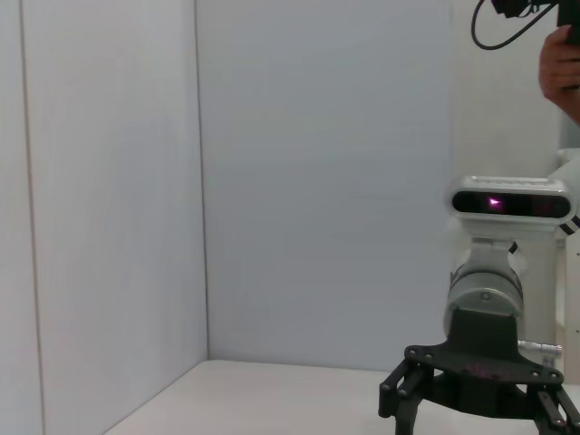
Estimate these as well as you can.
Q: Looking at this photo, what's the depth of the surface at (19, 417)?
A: Roughly 19.9 inches from the viewpoint.
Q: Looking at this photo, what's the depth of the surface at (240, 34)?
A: Roughly 33.9 inches from the viewpoint.
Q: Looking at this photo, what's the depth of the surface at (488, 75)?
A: Roughly 56.5 inches from the viewpoint.
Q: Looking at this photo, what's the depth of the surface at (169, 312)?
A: Roughly 30.6 inches from the viewpoint.
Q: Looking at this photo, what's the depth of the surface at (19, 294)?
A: Roughly 20.1 inches from the viewpoint.
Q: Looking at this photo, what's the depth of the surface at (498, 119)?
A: Roughly 56.8 inches from the viewpoint.
